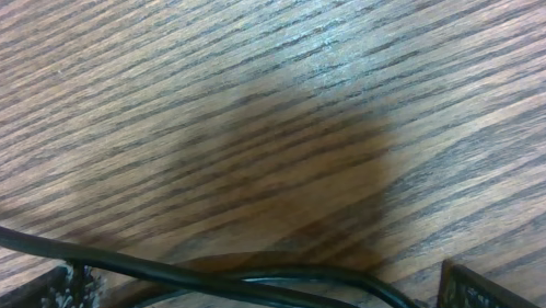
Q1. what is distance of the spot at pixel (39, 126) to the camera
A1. 4 in.

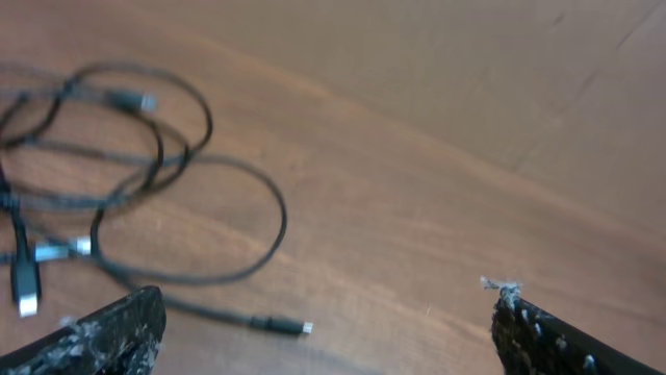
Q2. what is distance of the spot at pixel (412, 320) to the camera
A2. 11 in.

